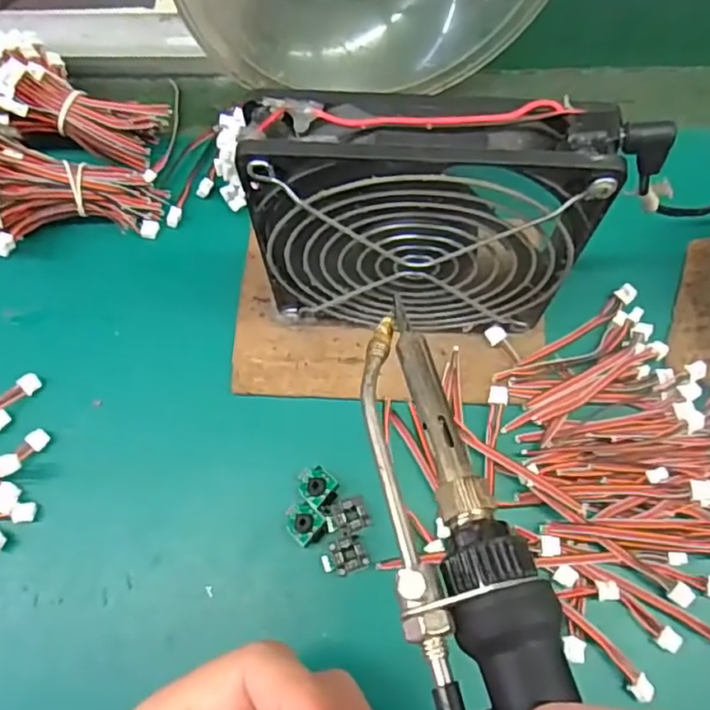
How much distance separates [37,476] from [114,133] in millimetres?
174

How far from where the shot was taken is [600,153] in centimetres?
18.8

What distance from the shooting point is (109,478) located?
0.924ft

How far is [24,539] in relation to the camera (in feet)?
0.898

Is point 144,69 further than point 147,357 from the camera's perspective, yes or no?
Yes

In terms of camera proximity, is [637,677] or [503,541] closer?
[503,541]

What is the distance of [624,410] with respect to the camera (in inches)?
11.27

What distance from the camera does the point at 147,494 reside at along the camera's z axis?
277mm

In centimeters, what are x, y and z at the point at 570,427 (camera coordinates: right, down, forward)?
(9.4, 3.2, 27.6)

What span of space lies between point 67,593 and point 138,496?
0.155 feet

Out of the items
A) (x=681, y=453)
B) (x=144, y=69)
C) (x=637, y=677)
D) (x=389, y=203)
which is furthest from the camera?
(x=144, y=69)

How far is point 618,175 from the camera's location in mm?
190

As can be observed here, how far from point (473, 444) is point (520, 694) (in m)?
0.156

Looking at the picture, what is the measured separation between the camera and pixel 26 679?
0.818ft

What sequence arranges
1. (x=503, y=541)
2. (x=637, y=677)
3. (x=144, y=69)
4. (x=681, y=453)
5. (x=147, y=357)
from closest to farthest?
(x=503, y=541) < (x=637, y=677) < (x=681, y=453) < (x=147, y=357) < (x=144, y=69)

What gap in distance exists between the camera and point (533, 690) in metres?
0.124

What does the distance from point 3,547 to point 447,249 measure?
8.83 inches

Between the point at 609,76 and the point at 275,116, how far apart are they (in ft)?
0.803

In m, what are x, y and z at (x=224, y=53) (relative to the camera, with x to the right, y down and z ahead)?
(-0.060, -0.139, 0.290)

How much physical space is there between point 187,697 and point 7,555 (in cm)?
14.9

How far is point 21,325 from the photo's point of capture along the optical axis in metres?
0.308

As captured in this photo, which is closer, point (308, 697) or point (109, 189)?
point (308, 697)

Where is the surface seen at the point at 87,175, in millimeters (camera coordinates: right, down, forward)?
(-131, -88, 309)
